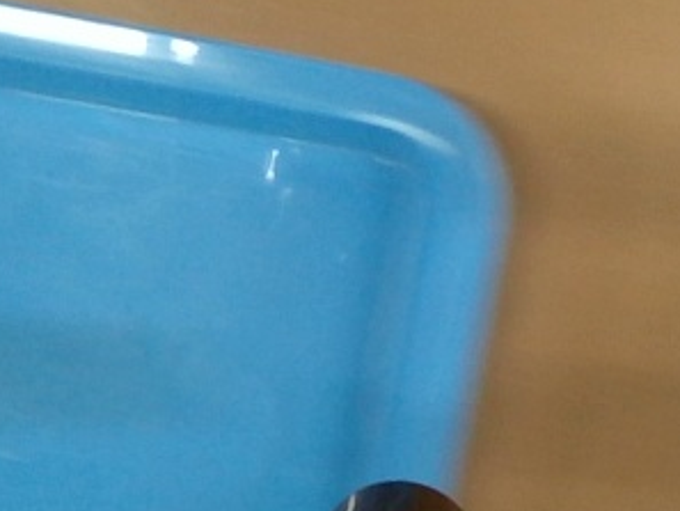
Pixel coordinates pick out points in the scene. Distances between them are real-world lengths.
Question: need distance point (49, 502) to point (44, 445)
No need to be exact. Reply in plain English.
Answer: About 0.02 m.

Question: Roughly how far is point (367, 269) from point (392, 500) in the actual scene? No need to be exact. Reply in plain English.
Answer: roughly 0.13 m

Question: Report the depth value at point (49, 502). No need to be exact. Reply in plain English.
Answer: I'd say 0.30 m.

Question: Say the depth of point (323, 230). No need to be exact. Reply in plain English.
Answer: I'd say 0.28 m.

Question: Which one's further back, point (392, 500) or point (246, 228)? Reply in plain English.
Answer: I think point (246, 228).

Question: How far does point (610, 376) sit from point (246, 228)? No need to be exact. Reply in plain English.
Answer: They're about 0.13 m apart.

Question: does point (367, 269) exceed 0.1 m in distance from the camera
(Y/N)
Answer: Y

